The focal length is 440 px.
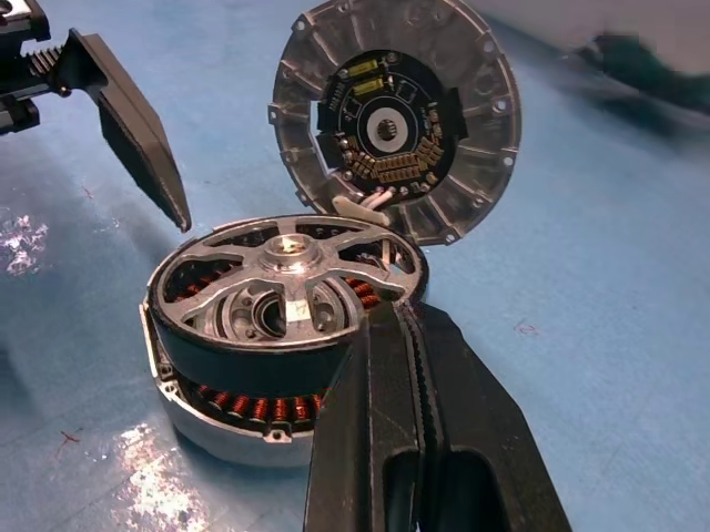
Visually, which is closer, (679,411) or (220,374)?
(220,374)

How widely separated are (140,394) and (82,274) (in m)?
0.07

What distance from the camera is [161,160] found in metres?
0.16

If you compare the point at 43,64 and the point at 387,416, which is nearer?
the point at 387,416

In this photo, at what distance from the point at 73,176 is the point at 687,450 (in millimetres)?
329

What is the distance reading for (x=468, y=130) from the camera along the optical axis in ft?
0.48

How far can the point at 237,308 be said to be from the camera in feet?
0.42

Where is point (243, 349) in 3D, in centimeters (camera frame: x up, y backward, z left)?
(-2.3, -11.9, 2.9)

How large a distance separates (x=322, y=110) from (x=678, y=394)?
214 mm

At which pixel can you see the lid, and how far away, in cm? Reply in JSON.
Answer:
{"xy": [398, 134], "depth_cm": 16.2}

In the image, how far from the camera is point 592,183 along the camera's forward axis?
33.9 centimetres

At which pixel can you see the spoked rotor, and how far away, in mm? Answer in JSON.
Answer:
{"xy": [283, 283], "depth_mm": 131}

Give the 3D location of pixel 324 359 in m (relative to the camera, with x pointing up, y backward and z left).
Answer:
(-0.025, -0.116, 0.006)

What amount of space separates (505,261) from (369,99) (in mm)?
136

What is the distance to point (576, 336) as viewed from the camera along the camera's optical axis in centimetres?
22.2

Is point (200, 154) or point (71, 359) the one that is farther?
point (200, 154)

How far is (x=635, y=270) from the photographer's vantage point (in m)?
0.27

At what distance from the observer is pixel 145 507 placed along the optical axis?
13.6 cm

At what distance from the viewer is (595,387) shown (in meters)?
0.20
